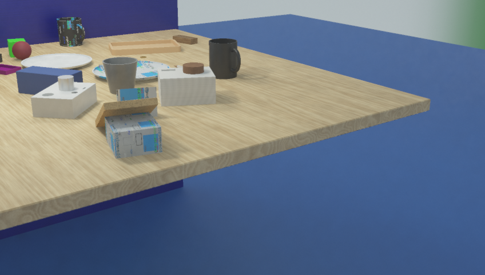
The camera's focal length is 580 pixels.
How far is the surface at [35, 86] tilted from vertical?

~0°.

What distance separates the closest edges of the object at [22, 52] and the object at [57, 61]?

~2.1 cm.

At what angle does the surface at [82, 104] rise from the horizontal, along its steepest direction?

~90°.

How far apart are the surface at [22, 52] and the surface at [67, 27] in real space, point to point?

~24.1 cm.

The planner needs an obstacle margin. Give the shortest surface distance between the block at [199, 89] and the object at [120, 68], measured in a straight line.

~5.7 cm.

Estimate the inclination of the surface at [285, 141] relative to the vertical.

~1°.

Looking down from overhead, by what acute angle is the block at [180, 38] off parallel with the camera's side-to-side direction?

~41°.

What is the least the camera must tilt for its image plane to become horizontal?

~70°.

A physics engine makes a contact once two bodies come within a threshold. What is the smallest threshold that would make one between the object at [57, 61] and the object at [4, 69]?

~0.8 cm.

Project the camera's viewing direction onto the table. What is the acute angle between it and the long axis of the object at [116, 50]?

~72°.

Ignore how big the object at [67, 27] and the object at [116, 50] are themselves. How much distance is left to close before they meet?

~8.6 cm.

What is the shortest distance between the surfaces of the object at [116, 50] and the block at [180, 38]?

~4.2 cm.

